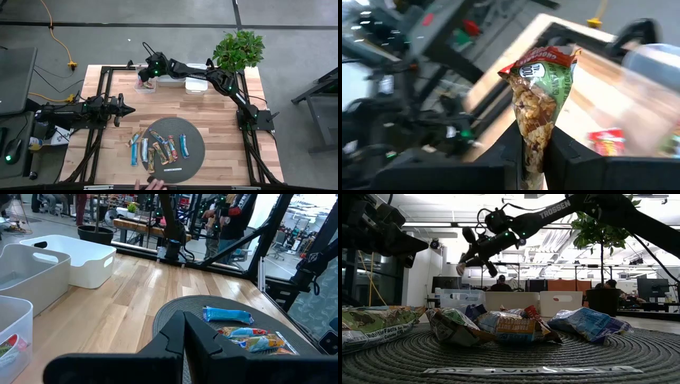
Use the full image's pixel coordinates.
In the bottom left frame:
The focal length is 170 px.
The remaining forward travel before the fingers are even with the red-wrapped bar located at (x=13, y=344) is 6.3 centimeters.
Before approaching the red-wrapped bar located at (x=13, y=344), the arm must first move 18.9 centimeters to the left and 6.8 centimeters down.
